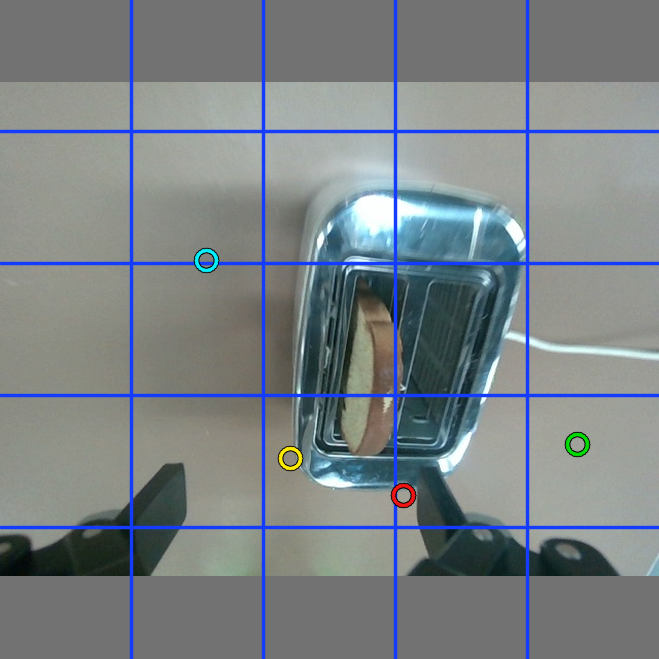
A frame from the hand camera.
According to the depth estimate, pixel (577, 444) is 588 mm from the camera.
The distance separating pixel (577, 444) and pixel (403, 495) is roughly 268 mm.
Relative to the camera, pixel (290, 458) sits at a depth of 553 mm.
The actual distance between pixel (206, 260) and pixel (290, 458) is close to 292 mm.
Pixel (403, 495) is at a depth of 598 mm.
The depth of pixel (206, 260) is 439 mm.
